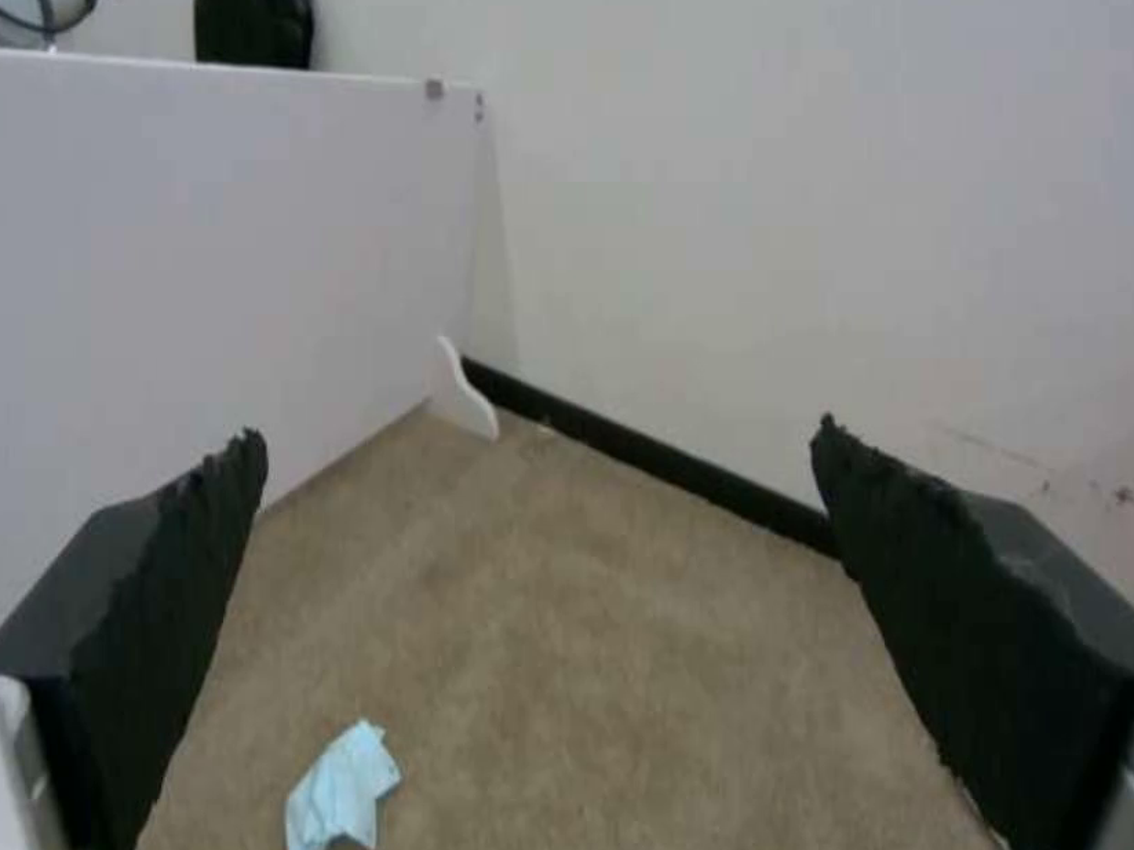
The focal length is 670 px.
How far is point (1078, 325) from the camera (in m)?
0.842
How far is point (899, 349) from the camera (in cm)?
94.1
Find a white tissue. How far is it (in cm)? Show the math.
Location: (334, 799)
Opposite edges: (302, 778), (376, 837)
Apparent size = sqrt((376 - 302)^2 + (837 - 778)^2) = 95 px
Physical size: about 7.5 cm
Depth = focal length * physical size / apparent size = 670 * 7.5 / 95 = 52.9 cm
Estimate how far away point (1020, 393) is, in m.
0.888
